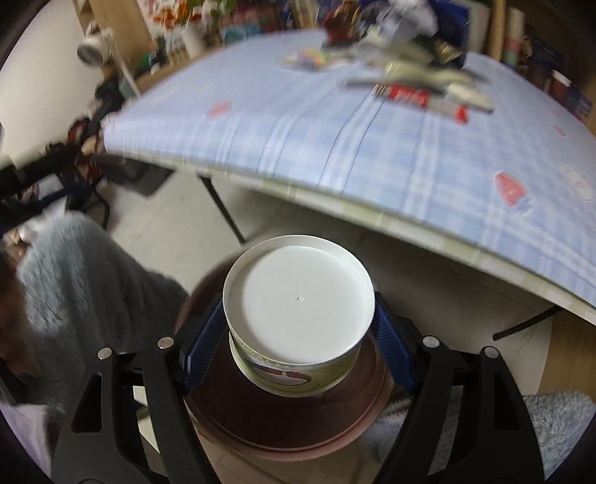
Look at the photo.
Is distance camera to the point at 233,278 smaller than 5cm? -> No
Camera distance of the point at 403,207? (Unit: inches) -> Its depth is about 4.8in.
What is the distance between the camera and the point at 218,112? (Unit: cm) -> It's roughly 20.5cm from the lens.
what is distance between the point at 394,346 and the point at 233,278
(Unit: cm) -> They're about 7.8cm apart.
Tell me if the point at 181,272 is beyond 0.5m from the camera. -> Yes
